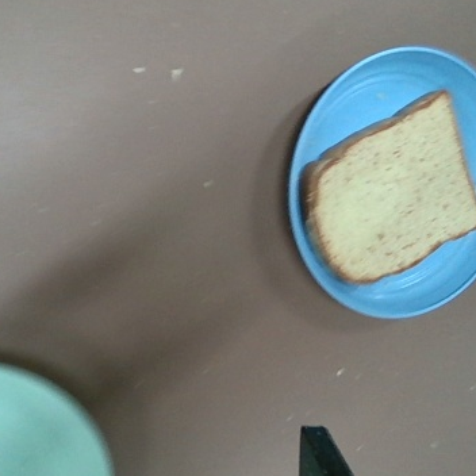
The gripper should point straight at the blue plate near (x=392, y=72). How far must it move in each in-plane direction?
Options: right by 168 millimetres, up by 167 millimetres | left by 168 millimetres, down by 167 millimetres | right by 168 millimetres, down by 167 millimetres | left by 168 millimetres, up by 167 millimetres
right by 168 millimetres, up by 167 millimetres
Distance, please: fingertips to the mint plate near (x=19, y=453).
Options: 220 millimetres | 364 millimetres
220 millimetres
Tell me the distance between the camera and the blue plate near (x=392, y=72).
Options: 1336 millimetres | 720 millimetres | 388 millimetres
388 millimetres
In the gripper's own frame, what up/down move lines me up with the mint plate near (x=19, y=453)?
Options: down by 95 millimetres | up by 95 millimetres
down by 95 millimetres
